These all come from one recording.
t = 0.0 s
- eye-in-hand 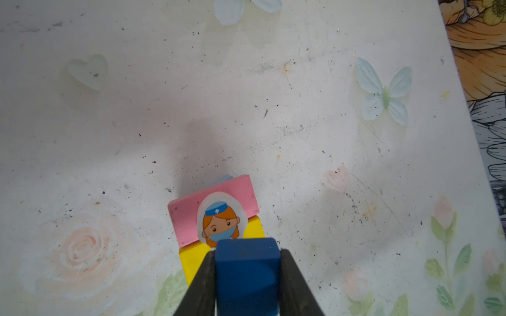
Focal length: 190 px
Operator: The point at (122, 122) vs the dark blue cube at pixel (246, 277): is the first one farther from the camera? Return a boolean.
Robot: true
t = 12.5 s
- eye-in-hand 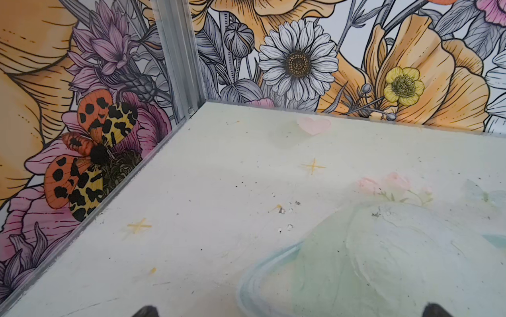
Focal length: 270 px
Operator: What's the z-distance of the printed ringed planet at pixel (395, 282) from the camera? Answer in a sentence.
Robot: The picture puts the printed ringed planet at pixel (395, 282) at a depth of 8.0 inches.
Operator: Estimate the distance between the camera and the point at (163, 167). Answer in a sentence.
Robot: Relative to the camera, the point at (163, 167) sits at a depth of 13.6 inches.
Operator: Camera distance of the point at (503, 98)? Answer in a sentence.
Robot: The point at (503, 98) is at a depth of 13.7 inches.
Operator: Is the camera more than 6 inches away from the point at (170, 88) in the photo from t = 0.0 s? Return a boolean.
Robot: true
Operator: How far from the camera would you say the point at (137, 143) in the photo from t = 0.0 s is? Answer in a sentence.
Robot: The distance between the camera and the point at (137, 143) in the photo from t = 0.0 s comes out to 7.5 inches.
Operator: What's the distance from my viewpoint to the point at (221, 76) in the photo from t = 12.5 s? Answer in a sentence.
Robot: The distance between the camera and the point at (221, 76) in the photo from t = 12.5 s comes out to 19.5 inches.
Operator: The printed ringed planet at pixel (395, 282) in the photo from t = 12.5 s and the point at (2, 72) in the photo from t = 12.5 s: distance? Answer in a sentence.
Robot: A straight line from the printed ringed planet at pixel (395, 282) in the photo from t = 12.5 s to the point at (2, 72) in the photo from t = 12.5 s would be 14.5 inches long.
